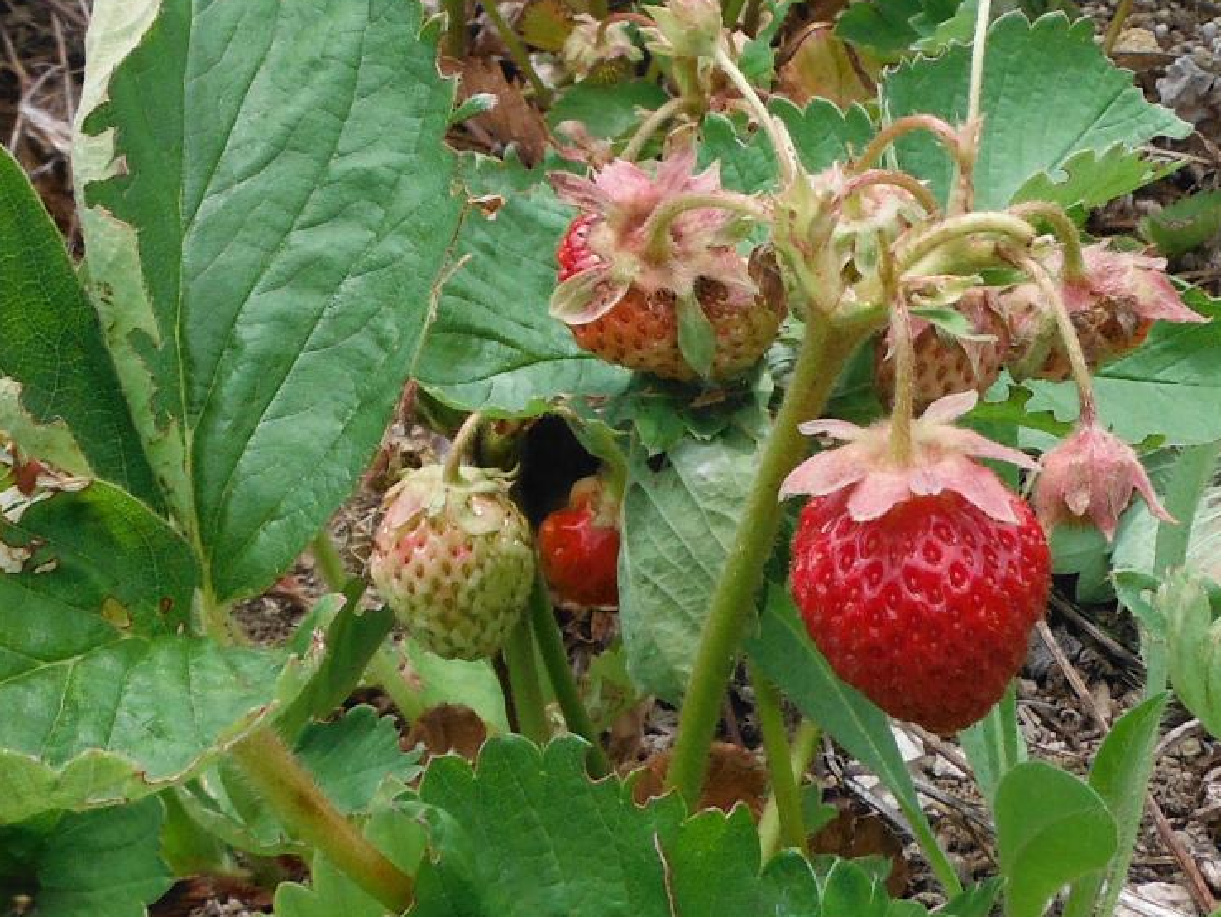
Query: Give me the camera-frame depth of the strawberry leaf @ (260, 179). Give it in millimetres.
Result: Looks like 234 millimetres.
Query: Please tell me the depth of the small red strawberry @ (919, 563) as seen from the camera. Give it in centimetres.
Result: The small red strawberry @ (919, 563) sits about 21.6 centimetres away.
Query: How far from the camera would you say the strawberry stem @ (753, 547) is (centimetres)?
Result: About 23.9 centimetres.
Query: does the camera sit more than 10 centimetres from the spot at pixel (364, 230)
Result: yes
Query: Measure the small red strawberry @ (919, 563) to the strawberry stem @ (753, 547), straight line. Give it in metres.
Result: Somewhere around 0.027 metres.
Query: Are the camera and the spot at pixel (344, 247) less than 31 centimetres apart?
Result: yes
